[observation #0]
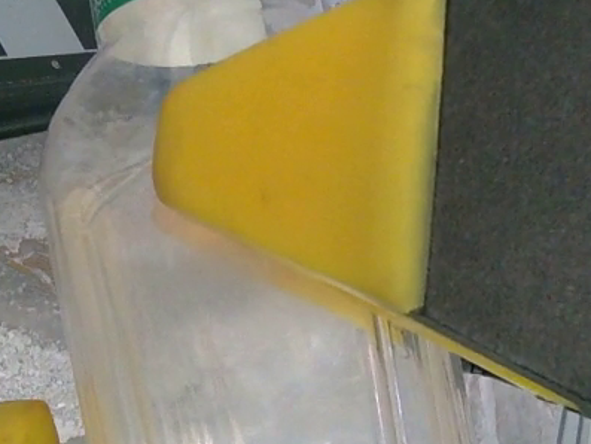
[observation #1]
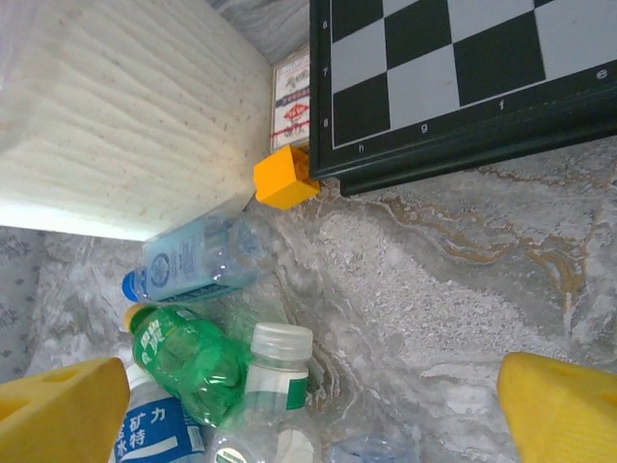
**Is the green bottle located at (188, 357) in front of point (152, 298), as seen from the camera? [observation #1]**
Yes.

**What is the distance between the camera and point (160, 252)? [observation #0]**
9.1 cm.

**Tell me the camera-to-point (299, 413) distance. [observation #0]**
9.1 cm.

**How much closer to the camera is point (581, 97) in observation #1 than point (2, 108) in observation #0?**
8.6 cm.

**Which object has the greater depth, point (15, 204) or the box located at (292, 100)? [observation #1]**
The box located at (292, 100).

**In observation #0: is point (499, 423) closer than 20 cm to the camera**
No.

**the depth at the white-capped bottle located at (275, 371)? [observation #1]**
23.6 cm.

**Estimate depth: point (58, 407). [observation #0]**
24.1 cm.

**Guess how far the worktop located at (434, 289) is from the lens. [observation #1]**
22.7 cm.

